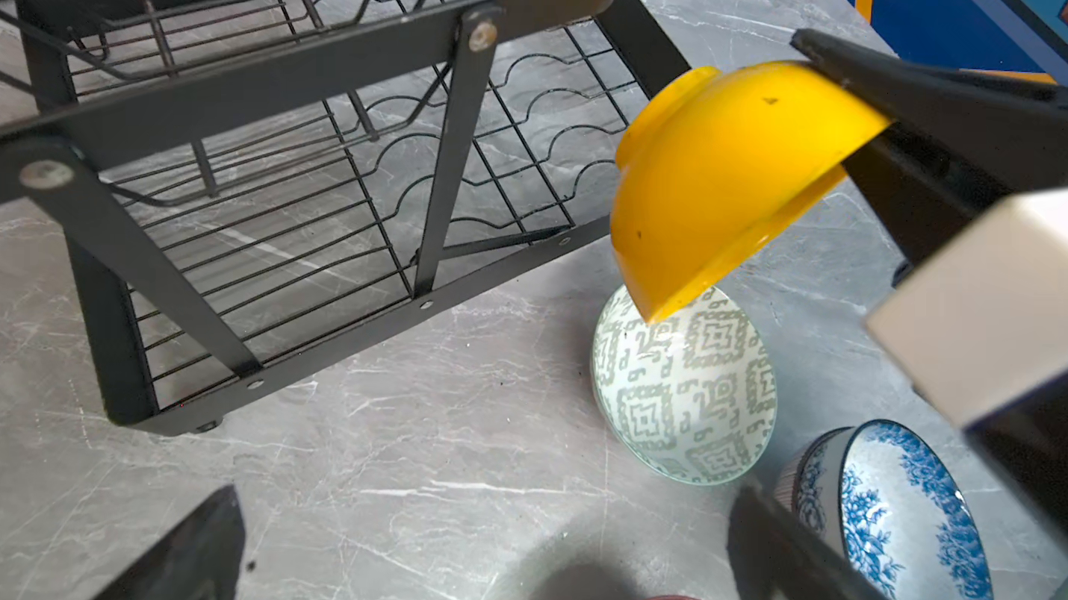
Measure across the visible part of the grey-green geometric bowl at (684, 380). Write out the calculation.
Real size ≈ 11.1 cm
Edges: (594, 385), (774, 387)
Size in the image = sqrt((774 - 594)^2 + (387 - 385)^2) = 180 px
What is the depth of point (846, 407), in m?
0.378
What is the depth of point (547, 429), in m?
0.331
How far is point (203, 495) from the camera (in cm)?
28.2
